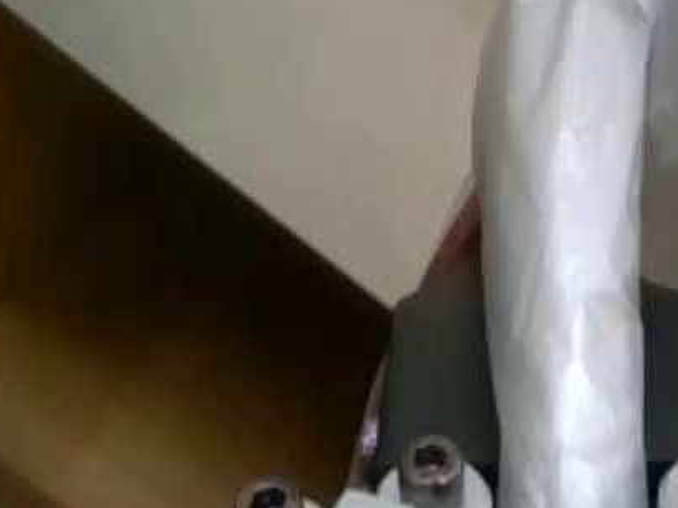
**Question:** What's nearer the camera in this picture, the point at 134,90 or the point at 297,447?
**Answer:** The point at 134,90.

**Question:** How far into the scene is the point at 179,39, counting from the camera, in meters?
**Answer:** 0.368 metres.

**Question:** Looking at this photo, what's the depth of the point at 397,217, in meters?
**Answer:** 0.364 metres.

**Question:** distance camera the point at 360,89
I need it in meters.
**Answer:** 0.345 metres.

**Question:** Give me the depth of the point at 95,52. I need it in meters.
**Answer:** 0.388 metres.

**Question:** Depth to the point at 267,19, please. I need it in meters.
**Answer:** 0.349 metres.

